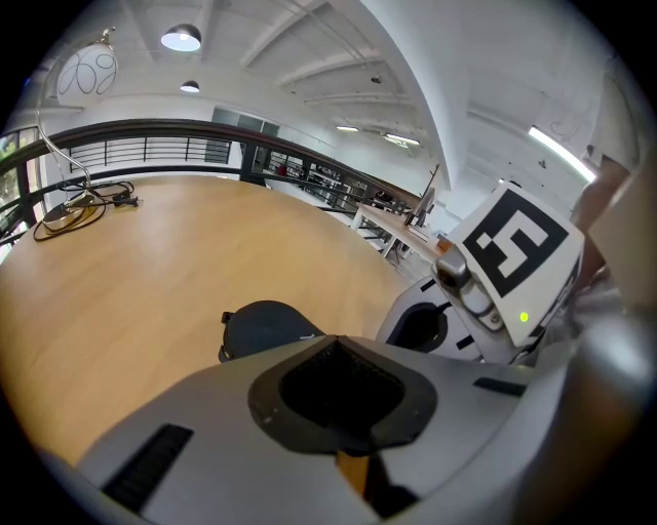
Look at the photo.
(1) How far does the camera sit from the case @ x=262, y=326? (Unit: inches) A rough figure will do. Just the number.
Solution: 5
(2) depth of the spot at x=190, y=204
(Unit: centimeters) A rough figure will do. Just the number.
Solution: 29
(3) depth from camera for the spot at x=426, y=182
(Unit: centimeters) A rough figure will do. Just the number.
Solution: 447
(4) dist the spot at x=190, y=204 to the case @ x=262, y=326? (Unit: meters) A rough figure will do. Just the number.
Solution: 0.39
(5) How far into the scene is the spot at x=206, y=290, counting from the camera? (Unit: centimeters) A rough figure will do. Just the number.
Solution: 16
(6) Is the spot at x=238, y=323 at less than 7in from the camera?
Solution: Yes
